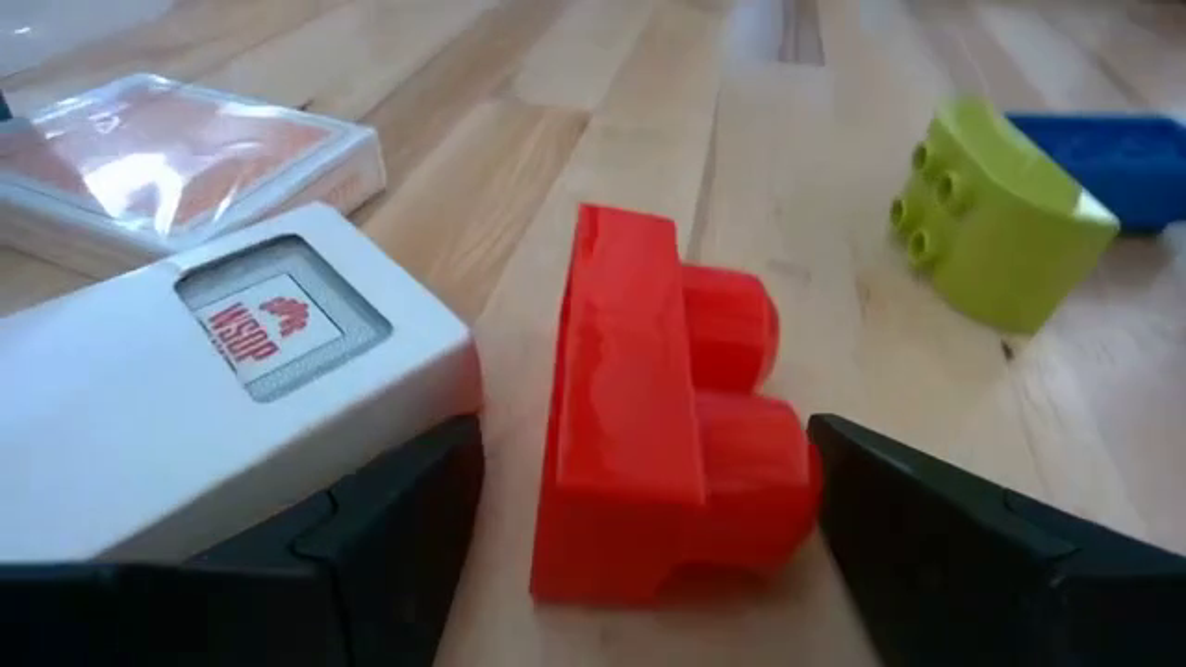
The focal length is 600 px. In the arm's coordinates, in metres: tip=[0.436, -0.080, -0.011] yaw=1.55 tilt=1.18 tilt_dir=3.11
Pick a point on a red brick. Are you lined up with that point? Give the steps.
Red brick: at (647, 445)
Going straight down, the gripper lands at: (652, 443)
Offset right in the image ≈ -0.005 m
Offset up in the image ≈ -0.021 m
Image right, in the arm's axes = (cos(yaw), sin(yaw)) = (cos(1.55), sin(1.55)) = (0.021, 1.000)
Image up, in the arm's axes = (-sin(yaw), cos(yaw)) = (-1.000, 0.021)
Move = offset right × image right + offset up × image up = -0.005 × (0.021, 1.000) + (-0.021) × (-1.000, 0.021) = (0.021, -0.005) m
Target = tip + move = (0.436, -0.080) + (0.021, -0.005) = (0.457, -0.085) m
Distance to move = √(0.021² + (-0.005)²) = 0.022 m
Lined up (within 0.02 m)? 0.022 ≥ 0.02, so no
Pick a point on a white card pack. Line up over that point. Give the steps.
White card pack: at (221, 408)
Going straight down, the gripper lands at: (652, 443)
Offset right in the image ≈ -0.068 m
Offset up in the image ≈ -0.007 m (measured parallel to the ground, though from here the point appears above the landing spot)
Image right, in the arm's axes = (cos(yaw), sin(yaw)) = (cos(1.55), sin(1.55)) = (0.021, 1.000)
Image up, in the arm's axes = (-sin(yaw), cos(yaw)) = (-1.000, 0.021)
Move = offset right × image right + offset up × image up = -0.068 × (0.021, 1.000) + (-0.007) × (-1.000, 0.021) = (0.006, -0.068) m
Target = tip + move = (0.436, -0.080) + (0.006, -0.068) = (0.442, -0.148) m
Distance to move = √(0.006² + (-0.068)²) = 0.068 m
Lined up before moving (within 0.02 m)? 0.068 ≥ 0.02, so no
